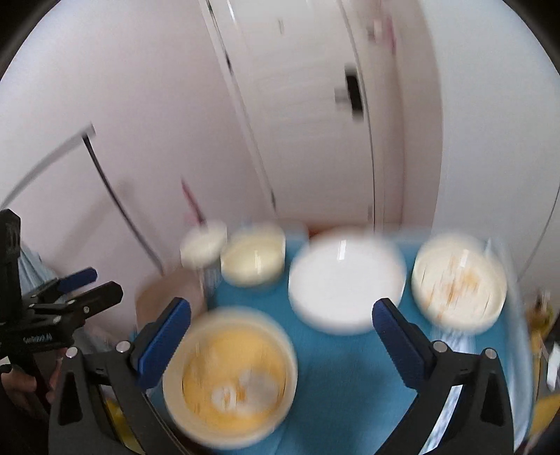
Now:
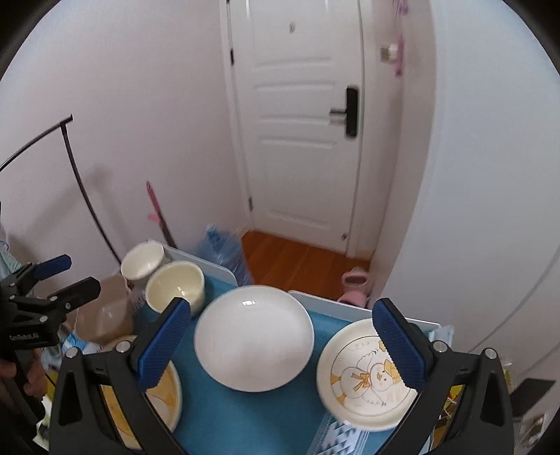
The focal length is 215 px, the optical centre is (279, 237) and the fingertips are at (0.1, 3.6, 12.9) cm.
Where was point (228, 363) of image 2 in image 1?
[327, 312]
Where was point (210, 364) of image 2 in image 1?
[311, 317]
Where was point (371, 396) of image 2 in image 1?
[464, 301]
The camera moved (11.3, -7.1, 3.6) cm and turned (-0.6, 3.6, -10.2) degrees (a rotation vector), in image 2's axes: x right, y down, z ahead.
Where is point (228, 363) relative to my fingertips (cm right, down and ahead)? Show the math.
In image 1: (327, 312)
Lens distortion: too large to triangulate
Depth by eye ~ 27.5 cm
Right of the camera ~ -7.7 cm
Down from the camera ~ 18.8 cm
Offset = (right, down, depth) - fingertips = (-7.7, 18.8, 27.5) - (0.1, 3.6, 12.9) = (-7.8, 15.2, 14.6) cm
Would closing now pinch that exact spot? no
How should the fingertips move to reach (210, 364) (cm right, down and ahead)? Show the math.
In image 1: (311, 317)
Lens distortion: too large to triangulate
Depth by eye ~ 26.8 cm
Right of the camera ~ -10.3 cm
Down from the camera ~ 19.0 cm
Offset = (right, down, depth) - fingertips = (-10.3, 19.0, 26.8) - (0.1, 3.6, 12.9) = (-10.4, 15.4, 13.9) cm
Would closing now pinch that exact spot? no
